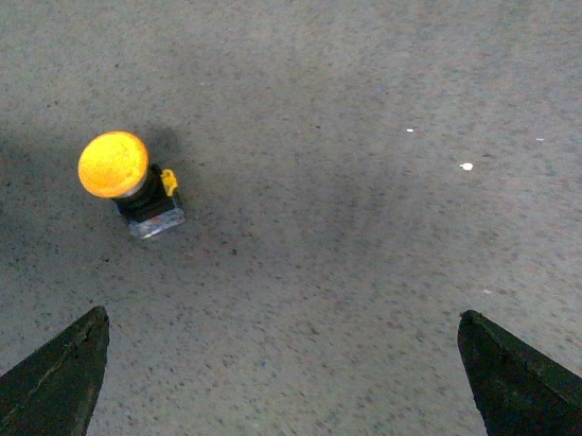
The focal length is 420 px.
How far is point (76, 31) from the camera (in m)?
0.361
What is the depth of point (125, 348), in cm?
26.2
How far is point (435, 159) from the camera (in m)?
0.275
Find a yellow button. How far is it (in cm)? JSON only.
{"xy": [113, 162], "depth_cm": 22.2}
